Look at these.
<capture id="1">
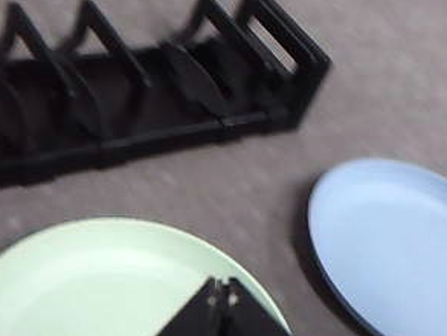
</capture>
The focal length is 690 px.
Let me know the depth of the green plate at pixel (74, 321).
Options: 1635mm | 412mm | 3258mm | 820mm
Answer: 412mm
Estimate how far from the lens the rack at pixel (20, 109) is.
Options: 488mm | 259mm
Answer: 488mm
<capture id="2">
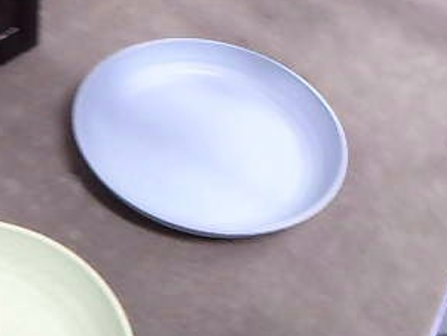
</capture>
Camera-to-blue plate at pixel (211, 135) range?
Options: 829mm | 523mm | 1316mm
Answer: 523mm
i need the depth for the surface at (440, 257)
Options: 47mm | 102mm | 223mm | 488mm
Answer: 488mm
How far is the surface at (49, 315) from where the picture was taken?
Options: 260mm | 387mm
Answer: 387mm
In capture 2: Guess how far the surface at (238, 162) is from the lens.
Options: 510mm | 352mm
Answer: 510mm
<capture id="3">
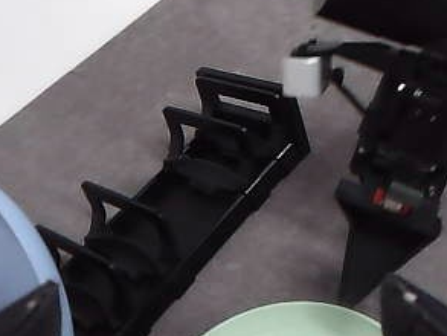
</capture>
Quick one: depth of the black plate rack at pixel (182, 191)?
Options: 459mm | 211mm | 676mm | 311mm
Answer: 676mm
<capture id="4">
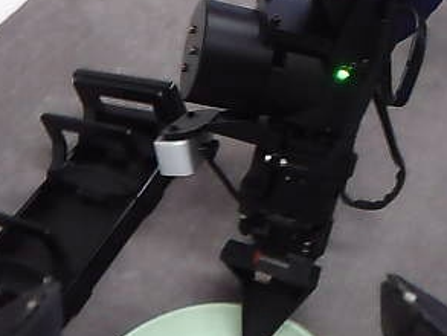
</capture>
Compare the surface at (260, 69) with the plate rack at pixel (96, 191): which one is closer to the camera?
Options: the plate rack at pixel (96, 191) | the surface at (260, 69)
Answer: the surface at (260, 69)
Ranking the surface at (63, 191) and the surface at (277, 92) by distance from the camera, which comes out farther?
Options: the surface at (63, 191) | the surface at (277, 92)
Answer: the surface at (63, 191)
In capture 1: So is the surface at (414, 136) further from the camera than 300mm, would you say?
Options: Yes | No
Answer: Yes
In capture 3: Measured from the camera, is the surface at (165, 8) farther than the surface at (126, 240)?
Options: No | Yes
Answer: Yes
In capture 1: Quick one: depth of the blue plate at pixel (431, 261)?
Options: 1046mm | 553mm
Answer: 553mm
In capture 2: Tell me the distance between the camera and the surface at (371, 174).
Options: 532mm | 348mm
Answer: 532mm
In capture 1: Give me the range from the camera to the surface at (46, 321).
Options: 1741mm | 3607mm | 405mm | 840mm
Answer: 405mm
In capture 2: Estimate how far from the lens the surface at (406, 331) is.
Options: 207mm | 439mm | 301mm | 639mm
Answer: 439mm
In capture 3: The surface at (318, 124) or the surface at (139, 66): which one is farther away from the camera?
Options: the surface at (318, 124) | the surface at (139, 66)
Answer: the surface at (139, 66)
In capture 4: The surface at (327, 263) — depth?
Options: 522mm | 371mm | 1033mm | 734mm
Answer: 522mm
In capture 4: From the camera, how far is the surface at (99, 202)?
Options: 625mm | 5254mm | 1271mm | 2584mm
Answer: 625mm
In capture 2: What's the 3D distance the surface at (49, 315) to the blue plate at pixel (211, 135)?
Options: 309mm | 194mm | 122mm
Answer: 194mm
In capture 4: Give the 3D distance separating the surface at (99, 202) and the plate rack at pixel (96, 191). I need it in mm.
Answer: 10mm
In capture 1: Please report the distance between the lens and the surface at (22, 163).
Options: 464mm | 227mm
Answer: 464mm
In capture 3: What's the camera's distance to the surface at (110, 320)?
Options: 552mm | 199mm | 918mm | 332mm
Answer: 552mm
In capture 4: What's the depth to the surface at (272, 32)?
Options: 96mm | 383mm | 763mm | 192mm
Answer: 383mm
